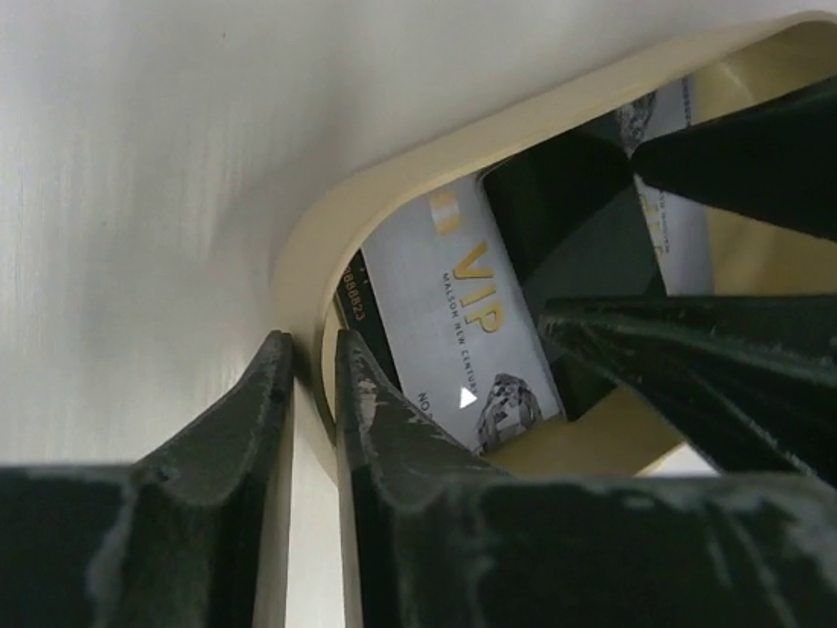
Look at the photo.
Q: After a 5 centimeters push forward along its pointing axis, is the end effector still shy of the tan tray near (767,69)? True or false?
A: True.
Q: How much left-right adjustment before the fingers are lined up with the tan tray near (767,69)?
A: The off-center distance of the tan tray near (767,69) from the gripper centerline is 0.139 meters to the right.
